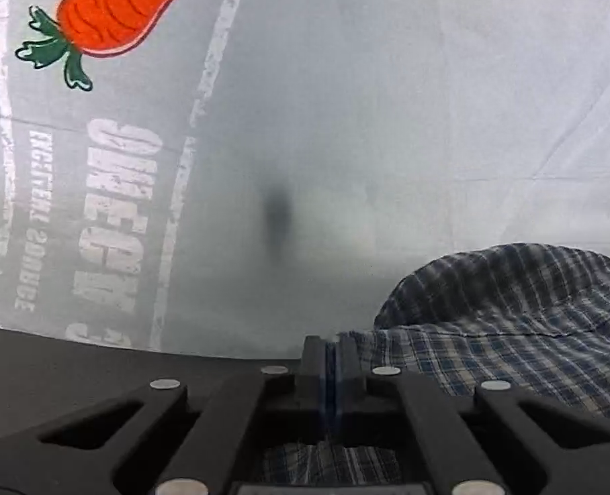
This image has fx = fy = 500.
I want to know how far the point at x=40, y=170 is from the camera.
20.0 centimeters.
What's the camera depth reading for the point at x=216, y=8?
Roughly 16.3 centimeters.
What's the as-the-crow-flies distance from the point at x=44, y=398 to the point at x=582, y=13?
About 27.6 centimeters.
Is the point at x=229, y=410 farther from the camera than the point at x=23, y=360, or is it the other way around?
The point at x=23, y=360 is deeper.
